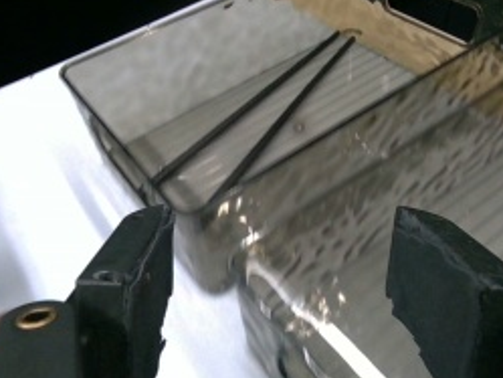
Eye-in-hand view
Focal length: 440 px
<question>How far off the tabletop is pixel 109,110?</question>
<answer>Approximately 3.4 cm.</answer>
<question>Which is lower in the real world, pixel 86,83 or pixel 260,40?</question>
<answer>Pixel 260,40.</answer>
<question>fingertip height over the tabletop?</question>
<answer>Approximately 12.9 cm.</answer>
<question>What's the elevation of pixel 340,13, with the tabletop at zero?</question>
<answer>Approximately 2.0 cm.</answer>
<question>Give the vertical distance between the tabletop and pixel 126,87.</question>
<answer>Approximately 4.5 cm.</answer>
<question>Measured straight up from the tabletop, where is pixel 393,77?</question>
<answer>Approximately 0.0 cm.</answer>
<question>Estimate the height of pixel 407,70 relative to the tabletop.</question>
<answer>Approximately 0.0 cm.</answer>
